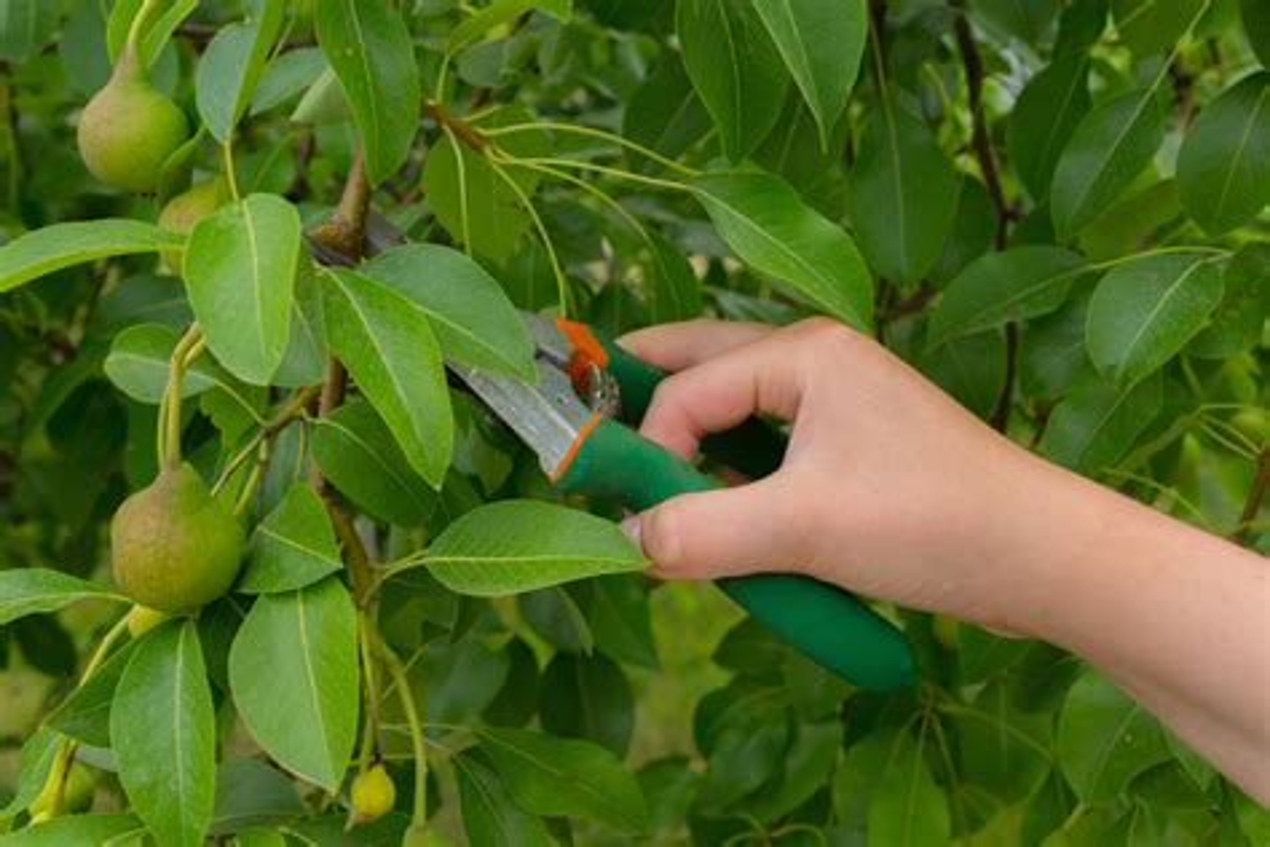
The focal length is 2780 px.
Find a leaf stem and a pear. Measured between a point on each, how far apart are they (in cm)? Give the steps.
Leaf stem: at (593, 135), depth ~ 89.6 cm
Pear: at (175, 542), depth ~ 71.3 cm
Difference across the image ~ 16.1 cm
Depth difference = 89.6 - 71.3 = 18.3 cm
Distance = sqrt(difference across the image**2 + depth difference**2) = sqrt(16.1**2 + 18.3**2) = 24.4 cm
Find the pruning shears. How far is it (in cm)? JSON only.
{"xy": [655, 475], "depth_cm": 76.2}
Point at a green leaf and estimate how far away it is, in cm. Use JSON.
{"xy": [526, 550], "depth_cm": 72.7}
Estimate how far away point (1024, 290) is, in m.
0.935
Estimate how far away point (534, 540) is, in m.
0.727
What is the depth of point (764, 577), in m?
0.766
